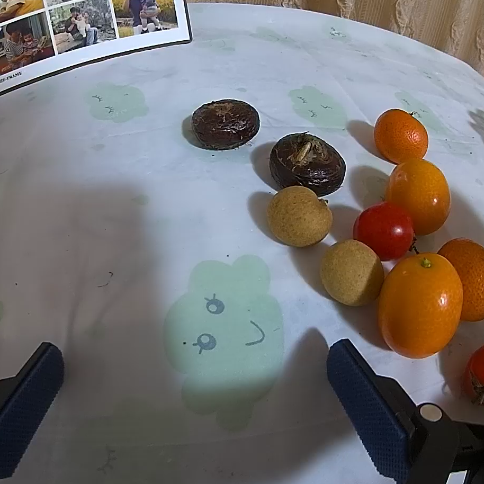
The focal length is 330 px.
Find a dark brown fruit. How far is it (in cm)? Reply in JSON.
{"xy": [225, 123], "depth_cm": 16.8}
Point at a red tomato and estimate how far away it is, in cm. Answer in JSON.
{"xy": [384, 226], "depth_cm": 12.2}
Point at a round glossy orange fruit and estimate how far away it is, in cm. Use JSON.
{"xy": [420, 305], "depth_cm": 8.8}
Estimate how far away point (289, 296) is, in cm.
12.7
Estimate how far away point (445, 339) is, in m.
0.090
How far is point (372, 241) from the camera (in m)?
0.126
